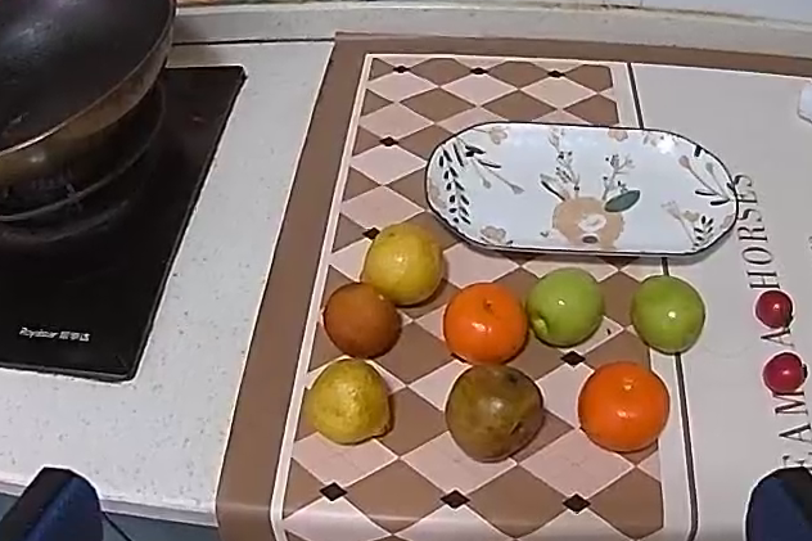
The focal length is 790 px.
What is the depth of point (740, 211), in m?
0.686
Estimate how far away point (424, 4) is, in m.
0.853
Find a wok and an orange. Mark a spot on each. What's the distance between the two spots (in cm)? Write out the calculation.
Wok: at (10, 103), depth ~ 73.3 cm
Orange: at (623, 404), depth ~ 51.6 cm
Offset in the image plane ~ 62.0 cm
Depth offset = 73.3 - 51.6 = 21.7 cm
Total distance = sqrt(offset in the image plane**2 + depth offset**2) = sqrt(62.0**2 + 21.7**2) = 65.7 cm
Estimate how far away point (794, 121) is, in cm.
77.1
